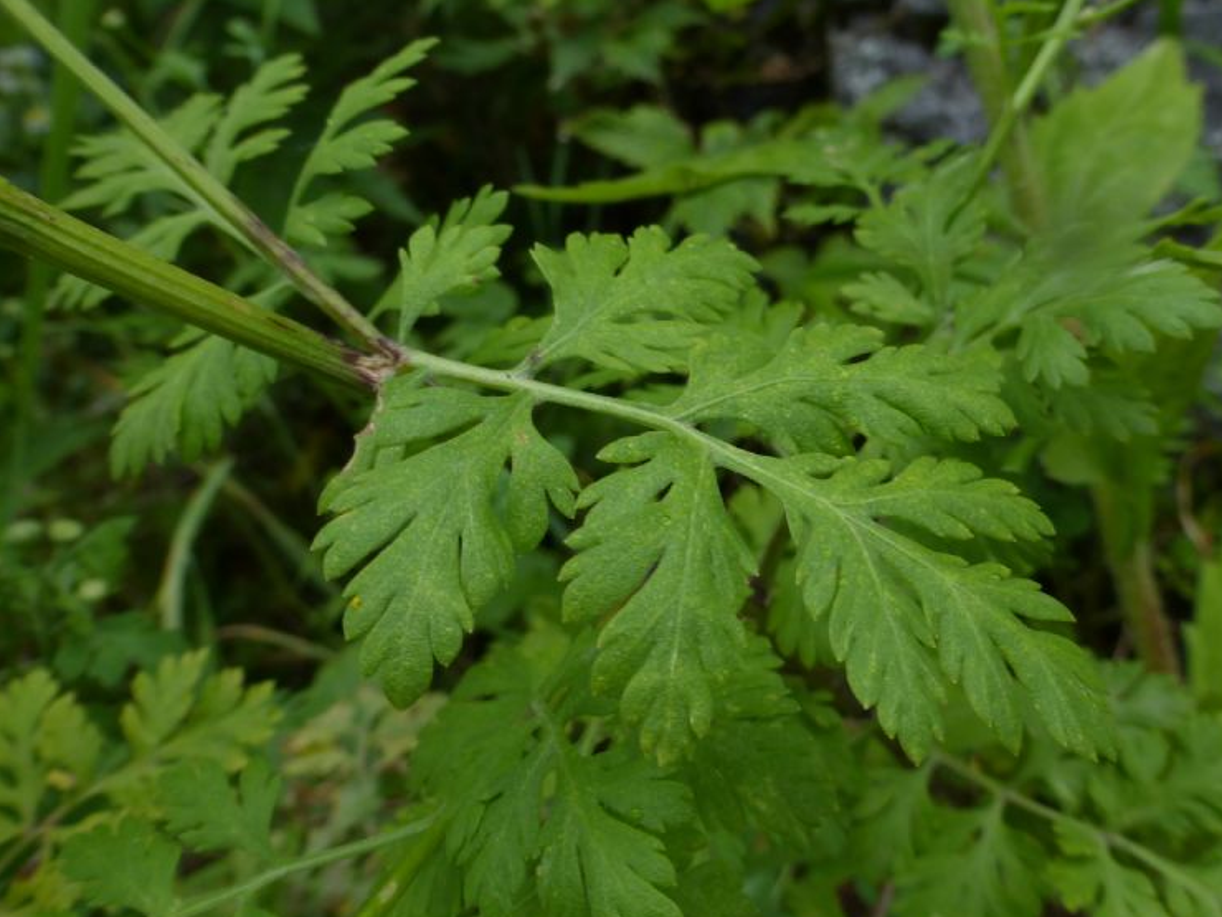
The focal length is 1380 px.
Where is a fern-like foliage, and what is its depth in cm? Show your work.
Location: (677, 521)
Edges: (367, 446), (1064, 615)
Size in the image = √((1064 − 367)² + (615 − 446)²) = 717 px
Real size ≈ 8.4 cm
Distance from the camera = focal length × real size ÷ size in the image = 1380 × 8.4 ÷ 717 = 16.2 cm
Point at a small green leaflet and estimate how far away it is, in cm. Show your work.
Location: (843, 389)
Edges: (689, 379), (1008, 408)
Size in the image = √((1008 − 689)² + (408 − 379)²) = 320 px
Real size ≈ 3.9 cm
Distance from the camera = focal length × real size ÷ size in the image = 1380 × 3.9 ÷ 320 = 16.8 cm
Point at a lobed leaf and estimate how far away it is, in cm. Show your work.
Location: (438, 526)
Edges: (370, 671), (496, 397)
Size in the image = √((496 − 370)² + (671 − 397)²) = 302 px
Real size ≈ 3.5 cm
Distance from the camera = focal length × real size ÷ size in the image = 1380 × 3.5 ÷ 302 = 16.0 cm
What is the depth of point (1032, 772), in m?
0.242
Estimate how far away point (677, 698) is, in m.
0.149
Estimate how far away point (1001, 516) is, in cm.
15.9
